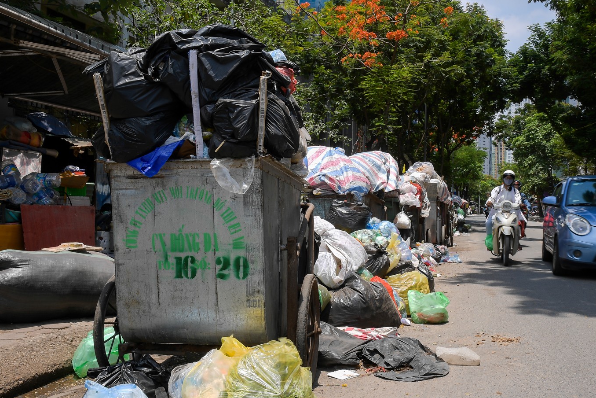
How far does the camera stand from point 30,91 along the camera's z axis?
10.3 meters

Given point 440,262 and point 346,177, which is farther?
point 440,262

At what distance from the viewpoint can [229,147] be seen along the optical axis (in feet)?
10.8

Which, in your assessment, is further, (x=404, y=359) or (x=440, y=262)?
(x=440, y=262)

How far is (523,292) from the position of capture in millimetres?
7741

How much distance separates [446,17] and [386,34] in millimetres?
3780

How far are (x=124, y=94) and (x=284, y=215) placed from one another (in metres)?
1.34

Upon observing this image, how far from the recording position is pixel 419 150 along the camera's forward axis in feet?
85.2

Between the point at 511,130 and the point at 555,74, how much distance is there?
2138 centimetres

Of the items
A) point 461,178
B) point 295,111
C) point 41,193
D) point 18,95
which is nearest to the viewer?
point 295,111

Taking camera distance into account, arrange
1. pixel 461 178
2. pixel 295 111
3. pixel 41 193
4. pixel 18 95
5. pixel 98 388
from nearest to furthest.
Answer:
pixel 98 388, pixel 295 111, pixel 41 193, pixel 18 95, pixel 461 178

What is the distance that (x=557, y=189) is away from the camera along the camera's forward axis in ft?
33.4

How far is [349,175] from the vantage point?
9.31 meters

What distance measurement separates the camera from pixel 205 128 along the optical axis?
11.6 feet

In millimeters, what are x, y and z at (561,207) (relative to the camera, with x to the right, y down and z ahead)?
(4495, 138, 9082)

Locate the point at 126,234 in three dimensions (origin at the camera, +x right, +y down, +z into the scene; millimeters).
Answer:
(-1077, 222, 3533)

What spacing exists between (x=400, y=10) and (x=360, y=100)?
9.45ft

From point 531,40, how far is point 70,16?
1892 cm

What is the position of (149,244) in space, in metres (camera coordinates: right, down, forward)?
(-0.93, 0.29, 3.52)

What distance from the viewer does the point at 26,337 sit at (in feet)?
15.5

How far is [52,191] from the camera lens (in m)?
8.49

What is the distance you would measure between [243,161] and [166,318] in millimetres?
1125

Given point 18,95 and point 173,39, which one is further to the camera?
point 18,95
